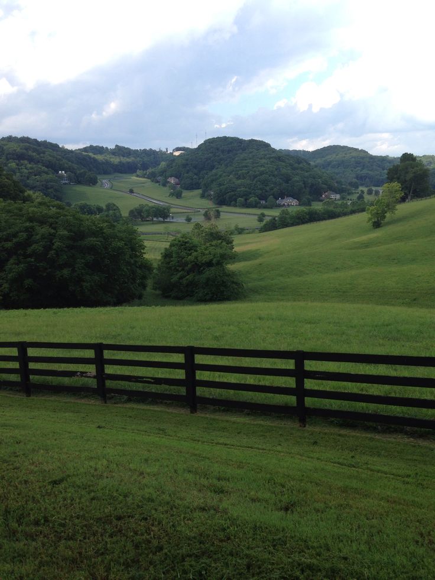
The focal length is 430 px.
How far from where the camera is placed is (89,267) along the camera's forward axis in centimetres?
4759

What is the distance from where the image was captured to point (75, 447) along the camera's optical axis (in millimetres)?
6551

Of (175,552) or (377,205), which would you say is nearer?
(175,552)

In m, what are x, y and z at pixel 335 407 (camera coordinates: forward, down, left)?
(8.90, 2.44, -2.45)

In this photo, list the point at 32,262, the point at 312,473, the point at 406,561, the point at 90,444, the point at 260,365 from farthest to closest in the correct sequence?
1. the point at 32,262
2. the point at 260,365
3. the point at 90,444
4. the point at 312,473
5. the point at 406,561

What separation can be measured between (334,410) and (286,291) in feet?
127

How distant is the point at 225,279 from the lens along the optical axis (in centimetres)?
4875

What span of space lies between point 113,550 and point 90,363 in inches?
252

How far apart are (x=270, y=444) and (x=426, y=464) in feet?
7.64

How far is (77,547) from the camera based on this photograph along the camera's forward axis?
4.19 metres

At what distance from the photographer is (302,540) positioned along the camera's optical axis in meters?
4.09

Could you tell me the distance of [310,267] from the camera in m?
55.4

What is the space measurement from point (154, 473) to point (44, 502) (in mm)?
1326

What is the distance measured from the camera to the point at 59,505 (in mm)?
4809

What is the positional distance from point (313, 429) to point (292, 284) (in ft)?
133

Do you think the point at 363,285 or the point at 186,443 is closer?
the point at 186,443

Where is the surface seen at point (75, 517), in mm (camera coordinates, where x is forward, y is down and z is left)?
(4617, 2447, 1526)

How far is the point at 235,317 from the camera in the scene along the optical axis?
22125 mm

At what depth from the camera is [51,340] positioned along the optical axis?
1773cm

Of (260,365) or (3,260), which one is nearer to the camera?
(260,365)

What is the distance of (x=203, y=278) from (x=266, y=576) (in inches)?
1812

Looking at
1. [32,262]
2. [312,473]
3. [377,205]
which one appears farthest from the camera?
[377,205]

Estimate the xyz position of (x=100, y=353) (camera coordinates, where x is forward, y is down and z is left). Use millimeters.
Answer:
(10109, 1493, 2756)
